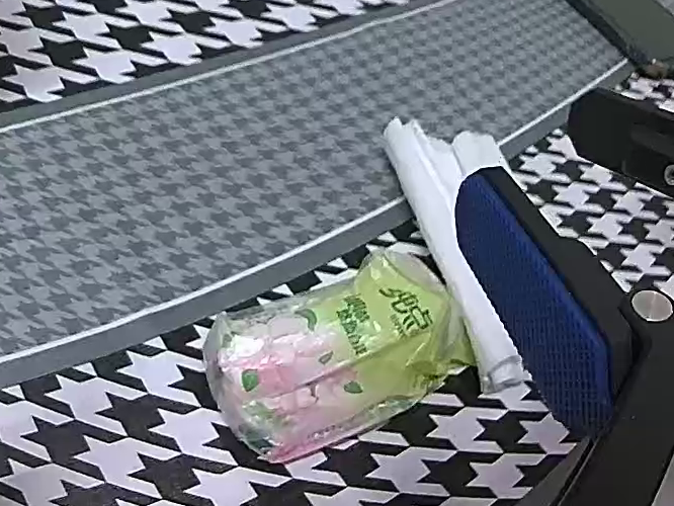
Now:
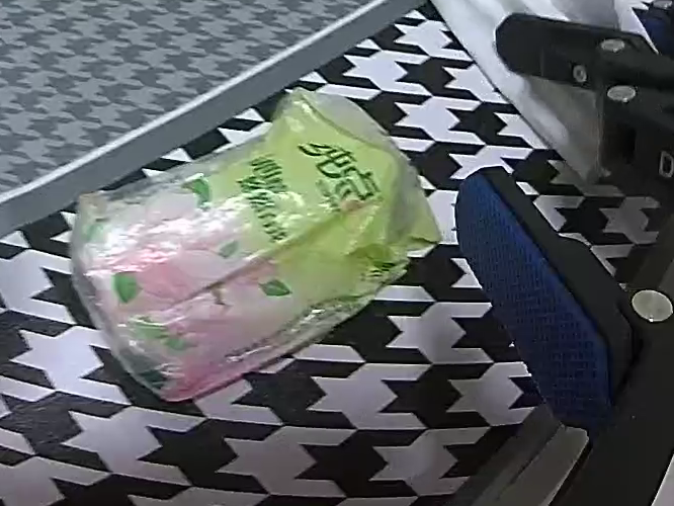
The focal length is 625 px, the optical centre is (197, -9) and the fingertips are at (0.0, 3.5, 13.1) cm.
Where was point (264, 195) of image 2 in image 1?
[353, 322]
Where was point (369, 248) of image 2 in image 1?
[422, 363]
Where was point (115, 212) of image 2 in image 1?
[243, 327]
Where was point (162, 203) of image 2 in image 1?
[280, 324]
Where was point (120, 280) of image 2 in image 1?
[246, 375]
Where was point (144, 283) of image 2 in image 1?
[263, 378]
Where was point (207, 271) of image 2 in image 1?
[309, 372]
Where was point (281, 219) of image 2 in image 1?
[364, 339]
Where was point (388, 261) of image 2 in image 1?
[433, 374]
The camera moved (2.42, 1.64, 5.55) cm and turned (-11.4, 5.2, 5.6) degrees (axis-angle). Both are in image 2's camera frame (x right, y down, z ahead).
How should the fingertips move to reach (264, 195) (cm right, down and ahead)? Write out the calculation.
Match in image 1: (353, 322)
Lens distortion: too large to triangulate
Depth by eye ≈ 12.6 cm
Right of the camera ≈ 1.4 cm
Down from the camera ≈ 4.3 cm
Offset = (right, down, depth) - fingertips = (1.4, 4.3, 12.6) - (0.0, 3.5, 13.1) = (1.4, 0.8, -0.5) cm
Between the fingers? yes
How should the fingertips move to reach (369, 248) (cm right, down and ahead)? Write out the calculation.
Match in image 1: (422, 363)
Lens distortion: too large to triangulate
Depth by eye ≈ 12.4 cm
Right of the camera ≈ 3.7 cm
Down from the camera ≈ 5.6 cm
Offset = (right, down, depth) - fingertips = (3.7, 5.6, 12.4) - (0.0, 3.5, 13.1) = (3.7, 2.1, -0.7) cm
Between the fingers? no
